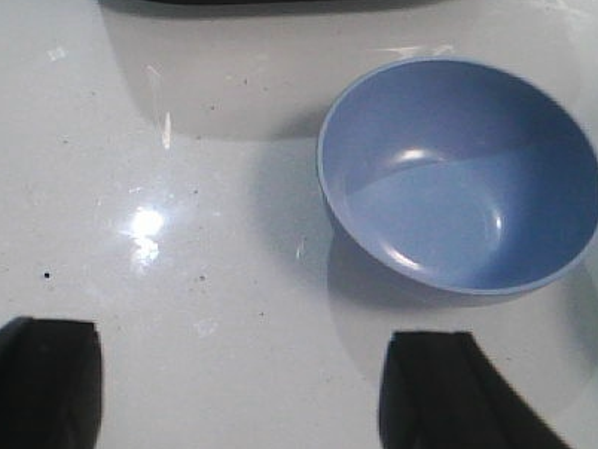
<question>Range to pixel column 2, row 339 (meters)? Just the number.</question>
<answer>0.102</answer>
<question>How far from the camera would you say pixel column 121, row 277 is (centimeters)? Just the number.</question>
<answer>36.6</answer>
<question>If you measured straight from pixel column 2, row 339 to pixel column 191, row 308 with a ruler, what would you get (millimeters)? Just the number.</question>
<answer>261</answer>
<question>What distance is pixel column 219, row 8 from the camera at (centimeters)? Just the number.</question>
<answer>46.7</answer>
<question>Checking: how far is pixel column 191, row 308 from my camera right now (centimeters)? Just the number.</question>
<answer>36.2</answer>
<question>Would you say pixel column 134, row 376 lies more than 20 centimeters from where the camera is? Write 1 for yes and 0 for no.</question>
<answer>1</answer>
